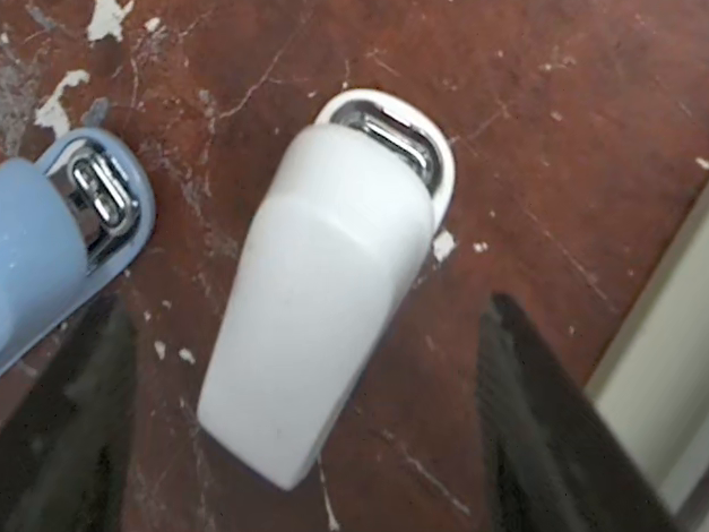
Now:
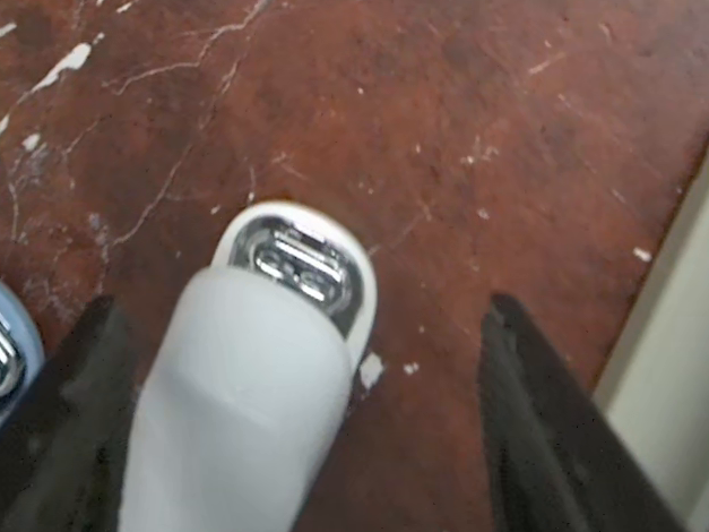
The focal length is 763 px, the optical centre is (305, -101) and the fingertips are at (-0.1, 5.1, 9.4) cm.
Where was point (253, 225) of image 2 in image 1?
[346, 108]
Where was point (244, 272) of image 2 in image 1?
[345, 128]
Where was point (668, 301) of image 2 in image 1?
out of view
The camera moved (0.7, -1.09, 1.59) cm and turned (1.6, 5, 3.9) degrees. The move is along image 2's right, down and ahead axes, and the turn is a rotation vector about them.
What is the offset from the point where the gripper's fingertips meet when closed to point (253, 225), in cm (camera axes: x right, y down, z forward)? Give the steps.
Match in image 1: (346, 108)
Lens distortion: small
Without the rotation = (346, 108) rotated by (-1.6, -5, -3.9) degrees = (294, 130)
Disparity in y = 130 - 225 = -95 px
Pixels from centre = 130 - (-101) = 231 px
Depth = (focal length * move down - pixels from centre * move ahead) / disparity = (763 * (-1.09) - 231 * 1.59) / (-95) = (-831.67 - 367.29) / (-95) = -1198.96 / (-95) = 12.6 cm
Right of the camera: about -0.9 cm
Down from the camera: about 5.0 cm
Offset = (right, down, depth) - fingertips = (-0.9, 5.0, 12.6) - (-0.1, 5.1, 9.4) = (-0.8, -0.1, 3.2) cm
Between the fingers? no
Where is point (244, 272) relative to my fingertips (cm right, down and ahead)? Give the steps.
Match in image 1: (345, 128)
Lens distortion: small
Without the rotation = (345, 128) rotated by (-1.6, -5, -3.9) degrees = (295, 150)
Disparity in y = 150 - 272 = -122 px
Pixels from centre = 150 - (-101) = 251 px
Depth = (focal length * move down - pixels from centre * move ahead) / disparity = (763 * (-1.09) - 251 * 1.59) / (-122) = (-831.67 - 399.09) / (-122) = -1230.76 / (-122) = 10.1 cm
Right of the camera: about -0.8 cm
Down from the camera: about 4.6 cm
Offset = (right, down, depth) - fingertips = (-0.8, 4.6, 10.1) - (-0.1, 5.1, 9.4) = (-0.7, -0.5, 0.7) cm
Between the fingers? maybe
